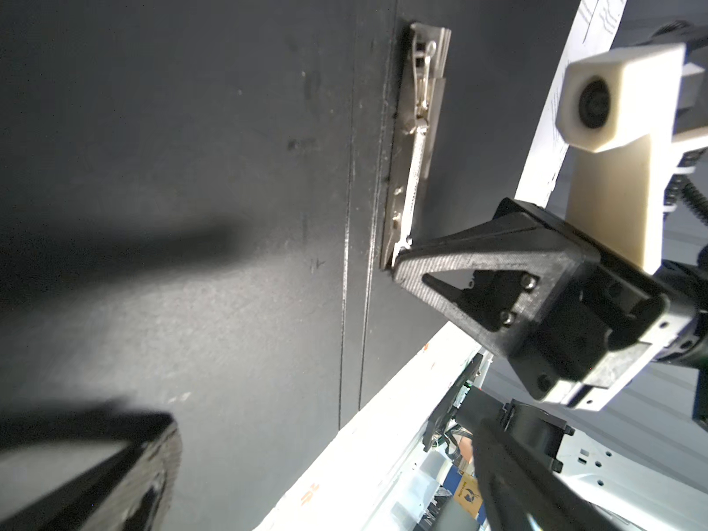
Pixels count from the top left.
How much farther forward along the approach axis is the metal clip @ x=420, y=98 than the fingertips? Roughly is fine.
Around 7 cm
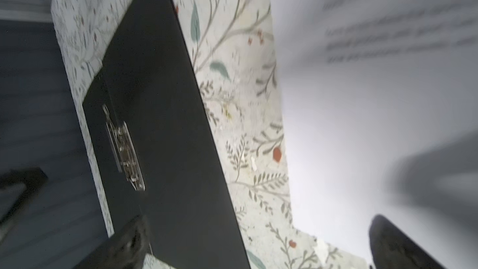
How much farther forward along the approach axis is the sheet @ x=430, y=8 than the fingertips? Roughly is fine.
Around 3 cm
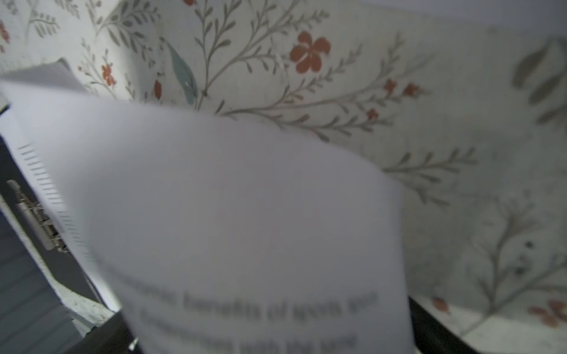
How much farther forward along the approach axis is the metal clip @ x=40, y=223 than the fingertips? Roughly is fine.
Around 15 cm
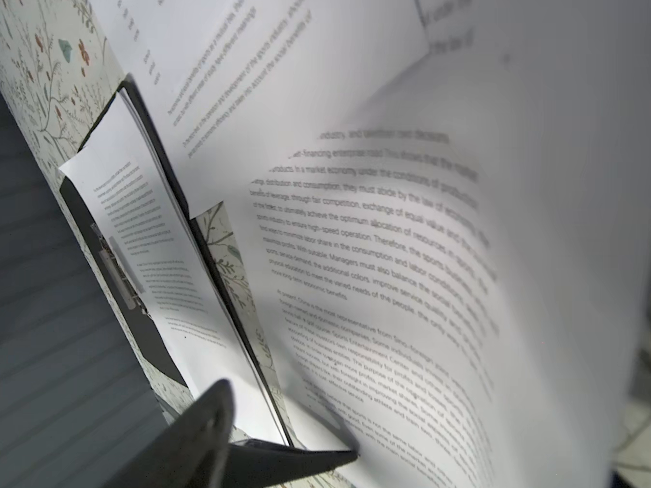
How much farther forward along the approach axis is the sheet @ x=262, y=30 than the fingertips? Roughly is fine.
Around 8 cm
